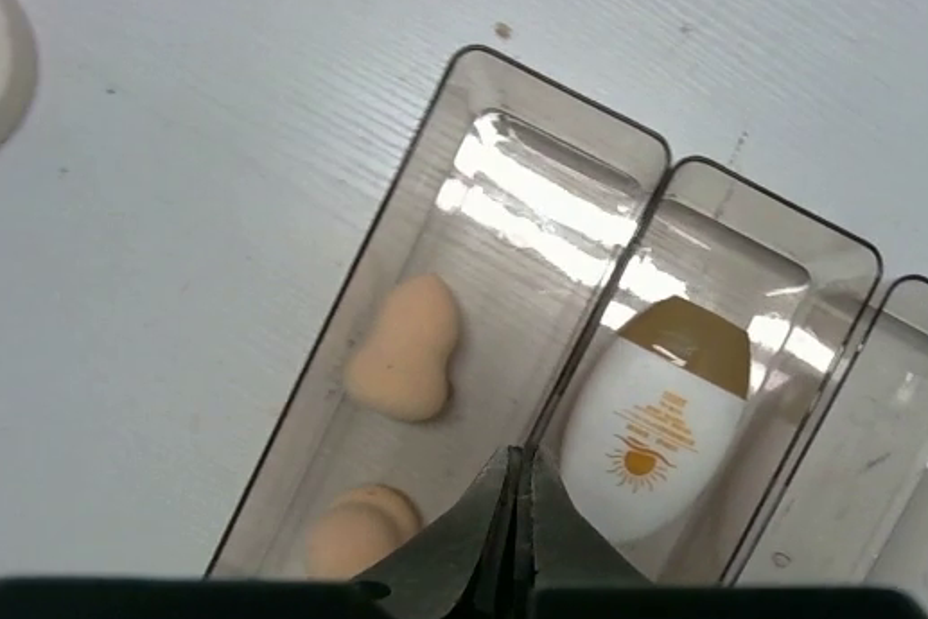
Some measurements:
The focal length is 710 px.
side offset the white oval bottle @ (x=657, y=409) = right 4.5 centimetres
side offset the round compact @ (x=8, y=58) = left 20.9 centimetres
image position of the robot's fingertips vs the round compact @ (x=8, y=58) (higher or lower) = lower
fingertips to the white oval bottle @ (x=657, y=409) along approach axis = 7.8 centimetres
